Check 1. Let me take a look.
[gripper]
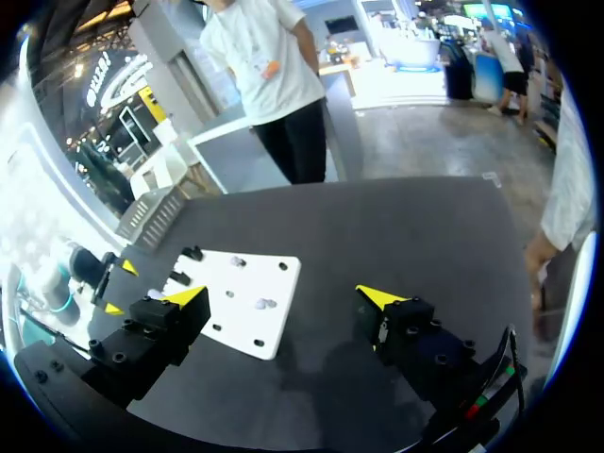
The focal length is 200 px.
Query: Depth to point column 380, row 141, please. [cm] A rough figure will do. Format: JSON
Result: {"answer_cm": 162}
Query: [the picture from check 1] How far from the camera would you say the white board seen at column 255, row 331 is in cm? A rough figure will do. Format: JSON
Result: {"answer_cm": 25}
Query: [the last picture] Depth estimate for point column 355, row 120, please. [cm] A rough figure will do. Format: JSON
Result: {"answer_cm": 152}
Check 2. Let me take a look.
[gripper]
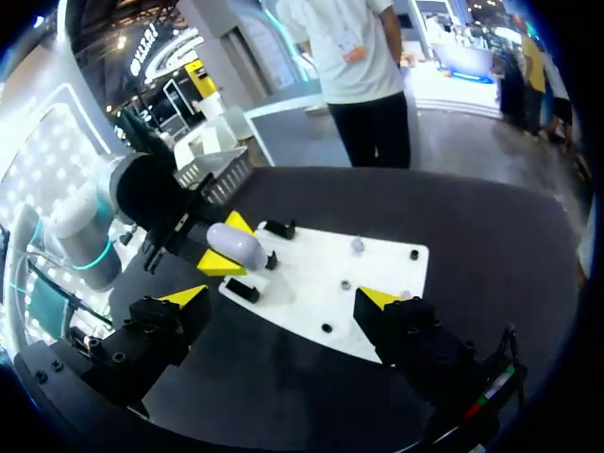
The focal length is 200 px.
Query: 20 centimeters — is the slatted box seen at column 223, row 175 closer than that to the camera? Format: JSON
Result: {"answer": false}
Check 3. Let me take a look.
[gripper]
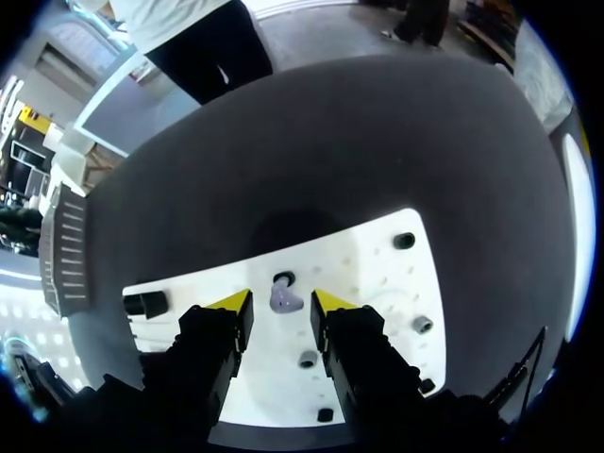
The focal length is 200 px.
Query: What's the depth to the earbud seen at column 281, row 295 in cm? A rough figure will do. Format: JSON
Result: {"answer_cm": 10}
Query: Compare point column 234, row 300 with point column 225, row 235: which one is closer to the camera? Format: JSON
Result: {"answer": "point column 234, row 300"}
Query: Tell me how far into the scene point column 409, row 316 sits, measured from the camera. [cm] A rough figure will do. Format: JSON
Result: {"answer_cm": 10}
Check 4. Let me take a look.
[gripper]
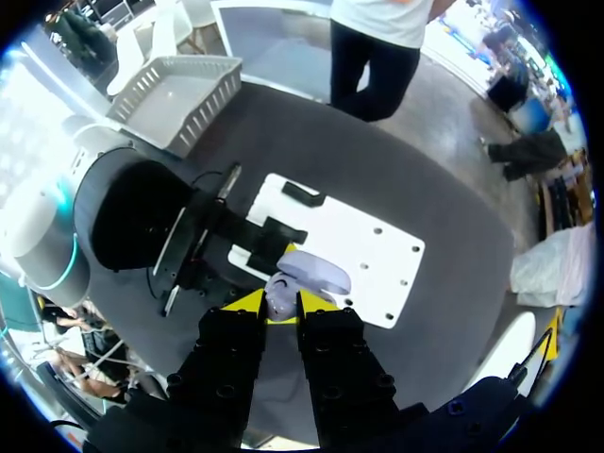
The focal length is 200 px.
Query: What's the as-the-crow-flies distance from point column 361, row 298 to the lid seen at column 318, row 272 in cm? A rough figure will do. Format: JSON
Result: {"answer_cm": 21}
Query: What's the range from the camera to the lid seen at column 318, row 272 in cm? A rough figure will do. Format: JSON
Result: {"answer_cm": 11}
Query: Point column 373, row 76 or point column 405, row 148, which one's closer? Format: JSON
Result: {"answer": "point column 405, row 148"}
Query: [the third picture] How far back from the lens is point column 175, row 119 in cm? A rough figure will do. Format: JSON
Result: {"answer_cm": 118}
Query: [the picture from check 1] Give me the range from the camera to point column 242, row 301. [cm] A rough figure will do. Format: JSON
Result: {"answer_cm": 29}
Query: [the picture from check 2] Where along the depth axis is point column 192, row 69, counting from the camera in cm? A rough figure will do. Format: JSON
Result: {"answer_cm": 426}
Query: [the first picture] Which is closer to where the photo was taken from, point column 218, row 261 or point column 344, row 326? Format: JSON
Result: {"answer": "point column 344, row 326"}
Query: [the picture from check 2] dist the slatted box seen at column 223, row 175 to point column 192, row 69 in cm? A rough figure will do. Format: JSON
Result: {"answer_cm": 653}
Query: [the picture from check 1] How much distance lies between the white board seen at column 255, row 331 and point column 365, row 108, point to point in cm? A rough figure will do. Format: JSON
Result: {"answer_cm": 269}
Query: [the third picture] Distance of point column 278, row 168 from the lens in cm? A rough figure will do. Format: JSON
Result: {"answer_cm": 15}
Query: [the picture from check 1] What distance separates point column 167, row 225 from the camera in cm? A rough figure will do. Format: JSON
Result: {"answer_cm": 54}
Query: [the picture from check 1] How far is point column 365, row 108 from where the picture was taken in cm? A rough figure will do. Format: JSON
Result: {"answer_cm": 216}
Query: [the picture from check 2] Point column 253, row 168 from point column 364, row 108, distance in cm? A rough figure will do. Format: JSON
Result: {"answer_cm": 50}
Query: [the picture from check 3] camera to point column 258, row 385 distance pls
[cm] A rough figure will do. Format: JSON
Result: {"answer_cm": 11}
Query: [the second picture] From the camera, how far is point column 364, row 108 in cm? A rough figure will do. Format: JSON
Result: {"answer_cm": 67}
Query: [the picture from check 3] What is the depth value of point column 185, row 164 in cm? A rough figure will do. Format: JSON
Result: {"answer_cm": 17}
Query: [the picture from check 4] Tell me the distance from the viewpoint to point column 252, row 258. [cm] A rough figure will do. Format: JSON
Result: {"answer_cm": 28}
